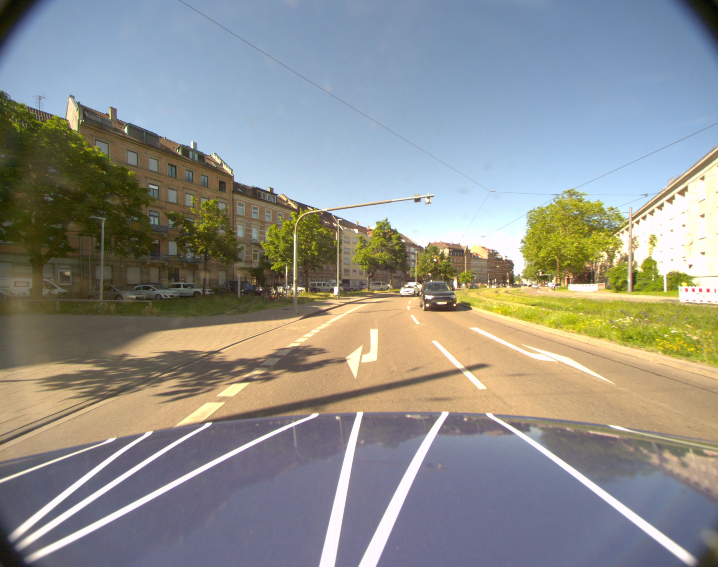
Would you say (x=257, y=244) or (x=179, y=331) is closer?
(x=179, y=331)

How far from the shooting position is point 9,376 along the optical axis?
4539mm

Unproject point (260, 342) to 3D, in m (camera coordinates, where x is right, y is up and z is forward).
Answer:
(-3.08, -1.73, 7.79)

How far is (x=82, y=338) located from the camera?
7.64 m

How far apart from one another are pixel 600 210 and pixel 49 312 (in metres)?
59.9

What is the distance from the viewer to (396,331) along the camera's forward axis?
917 centimetres

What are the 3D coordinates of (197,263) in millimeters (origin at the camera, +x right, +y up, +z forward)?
(-22266, 3096, 34425)

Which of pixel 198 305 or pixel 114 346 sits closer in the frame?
pixel 114 346

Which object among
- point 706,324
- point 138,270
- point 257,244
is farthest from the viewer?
point 257,244

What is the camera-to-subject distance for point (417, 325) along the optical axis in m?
10.3

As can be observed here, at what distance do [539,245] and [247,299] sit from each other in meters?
48.4

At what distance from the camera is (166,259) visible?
32449 mm

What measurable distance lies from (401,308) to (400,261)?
25.5 meters

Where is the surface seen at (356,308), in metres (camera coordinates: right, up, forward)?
(-0.32, -1.62, 18.81)

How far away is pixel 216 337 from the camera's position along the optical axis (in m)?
8.05

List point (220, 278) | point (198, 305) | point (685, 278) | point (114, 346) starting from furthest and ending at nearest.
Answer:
1. point (220, 278)
2. point (685, 278)
3. point (198, 305)
4. point (114, 346)

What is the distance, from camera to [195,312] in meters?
13.9

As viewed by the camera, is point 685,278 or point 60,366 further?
point 685,278

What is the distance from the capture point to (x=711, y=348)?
5.10 metres

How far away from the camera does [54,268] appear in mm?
25012

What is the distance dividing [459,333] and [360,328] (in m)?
3.54

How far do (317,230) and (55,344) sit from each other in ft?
86.1

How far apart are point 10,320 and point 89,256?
21.3 m
